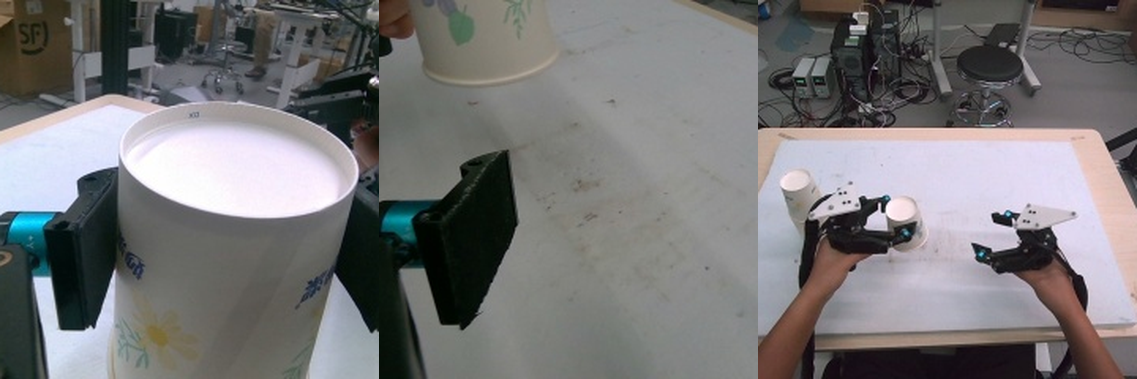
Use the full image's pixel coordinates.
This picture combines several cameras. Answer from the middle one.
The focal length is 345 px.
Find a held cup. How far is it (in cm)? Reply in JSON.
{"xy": [482, 40], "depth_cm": 15.3}
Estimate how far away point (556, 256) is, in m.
0.215
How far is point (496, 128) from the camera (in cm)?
30.7
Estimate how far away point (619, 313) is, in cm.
19.0
